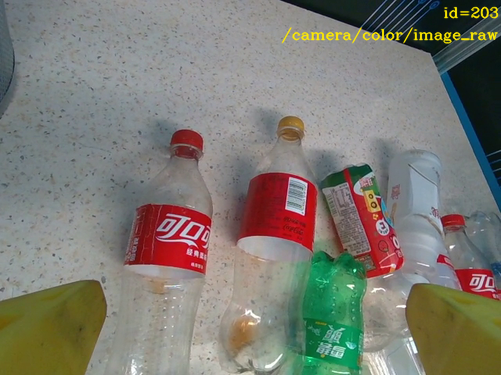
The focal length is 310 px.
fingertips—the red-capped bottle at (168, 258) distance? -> ~13 centimeters
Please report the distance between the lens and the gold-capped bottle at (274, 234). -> ~26 centimeters
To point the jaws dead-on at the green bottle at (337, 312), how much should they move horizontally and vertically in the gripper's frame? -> 7 centimeters to the right and 15 centimeters down
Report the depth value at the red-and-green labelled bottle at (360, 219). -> ~32 centimeters
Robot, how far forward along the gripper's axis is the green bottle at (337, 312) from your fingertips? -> ~12 centimeters
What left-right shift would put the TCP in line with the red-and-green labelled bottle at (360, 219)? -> 11 centimeters to the right
